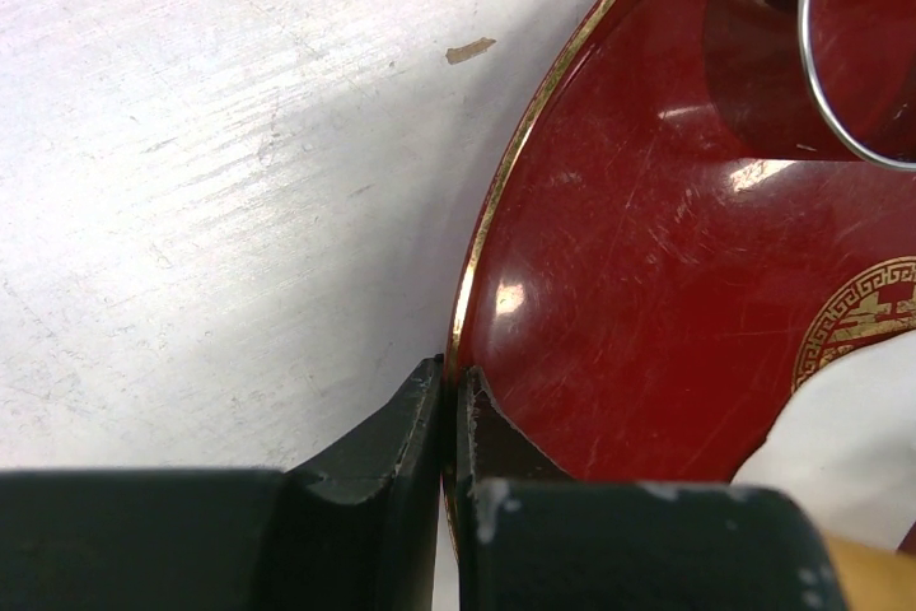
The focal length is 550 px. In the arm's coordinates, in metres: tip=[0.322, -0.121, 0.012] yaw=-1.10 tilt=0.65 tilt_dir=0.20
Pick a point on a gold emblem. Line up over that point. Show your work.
Gold emblem: pixel (910, 293)
Going straight down, the gripper lands at: (449, 370)
Gap right in the image ≈ 0.148 m
Gap up in the image ≈ 0.015 m
Image right, in the arm's axes = (cos(yaw), sin(yaw)) = (cos(-1.10), sin(-1.10)) = (0.454, -0.891)
Image up, in the arm's axes = (-sin(yaw), cos(yaw)) = (0.891, 0.454)
Move = gap right · image right + gap up · image up = 0.148 · (0.454, -0.891) + 0.015 · (0.891, 0.454) = (0.081, -0.125) m
Target = tip + move = (0.322, -0.121) + (0.081, -0.125) = (0.403, -0.246) m
Distance to move = √(0.081² + (-0.125)²) = 0.149 m
Lined up before the move (within 0.02 m)? 0.149 ≥ 0.02, so no
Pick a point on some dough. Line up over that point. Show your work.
Dough: pixel (872, 427)
Going straight down, the gripper lands at: (449, 370)
Gap right in the image ≈ 0.146 m
Gap up in the image ≈ -0.031 m
Image right, in the arm's axes = (cos(yaw), sin(yaw)) = (cos(-1.10), sin(-1.10)) = (0.454, -0.891)
Image up, in the arm's axes = (-sin(yaw), cos(yaw)) = (0.891, 0.454)
Move = gap right · image right + gap up · image up = 0.146 · (0.454, -0.891) + (-0.031) · (0.891, 0.454) = (0.039, -0.144) m
Target = tip + move = (0.322, -0.121) + (0.039, -0.144) = (0.361, -0.265) m
Distance to move = √(0.039² + (-0.144)²) = 0.149 m
Lined up before the move (within 0.02 m)? 0.149 ≥ 0.02, so no
